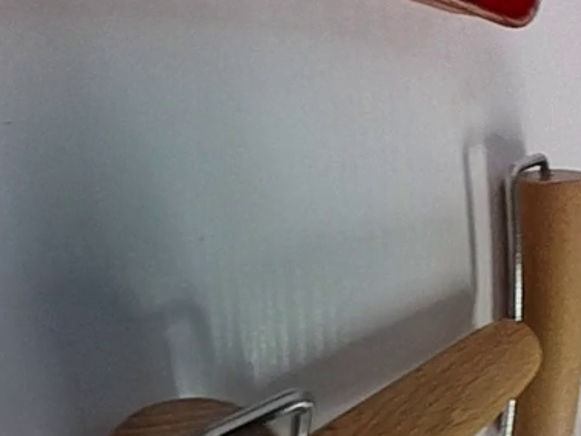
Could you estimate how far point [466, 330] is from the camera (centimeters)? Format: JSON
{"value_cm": 16.5}

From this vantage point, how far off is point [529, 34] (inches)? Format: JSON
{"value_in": 7.2}

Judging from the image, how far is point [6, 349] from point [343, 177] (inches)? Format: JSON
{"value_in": 3.3}

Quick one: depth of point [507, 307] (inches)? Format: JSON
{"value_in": 7.1}

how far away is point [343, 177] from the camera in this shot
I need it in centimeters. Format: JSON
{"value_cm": 12.7}

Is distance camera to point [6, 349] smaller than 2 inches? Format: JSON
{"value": false}

